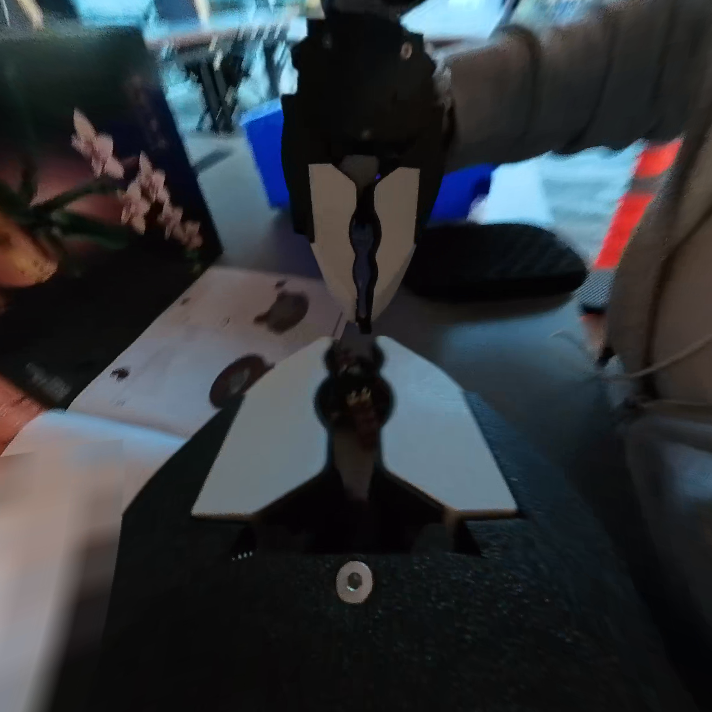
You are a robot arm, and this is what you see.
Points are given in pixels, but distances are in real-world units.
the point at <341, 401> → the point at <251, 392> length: 126 millimetres
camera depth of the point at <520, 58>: 218 millimetres
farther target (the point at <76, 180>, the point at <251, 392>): The point at <76, 180>
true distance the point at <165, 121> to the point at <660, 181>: 1202 millimetres
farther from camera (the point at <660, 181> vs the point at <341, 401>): The point at <660, 181>
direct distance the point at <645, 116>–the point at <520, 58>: 116 millimetres
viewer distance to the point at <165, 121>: 274 millimetres
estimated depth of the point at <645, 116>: 248 millimetres
